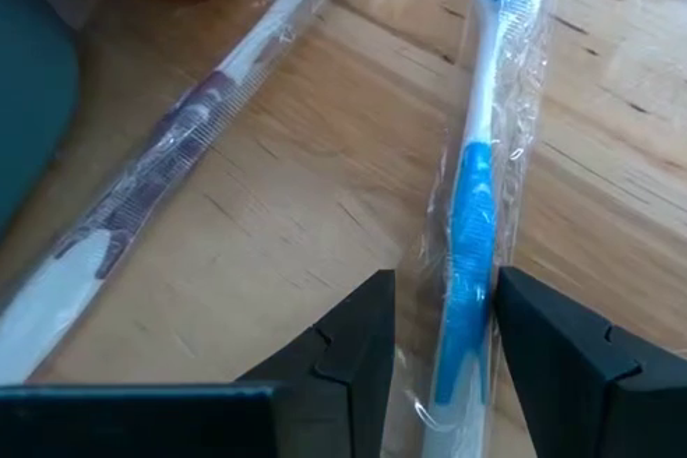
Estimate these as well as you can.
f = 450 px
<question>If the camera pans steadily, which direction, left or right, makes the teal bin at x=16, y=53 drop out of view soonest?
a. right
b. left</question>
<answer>a</answer>
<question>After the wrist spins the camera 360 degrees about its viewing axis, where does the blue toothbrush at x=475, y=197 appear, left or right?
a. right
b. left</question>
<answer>a</answer>
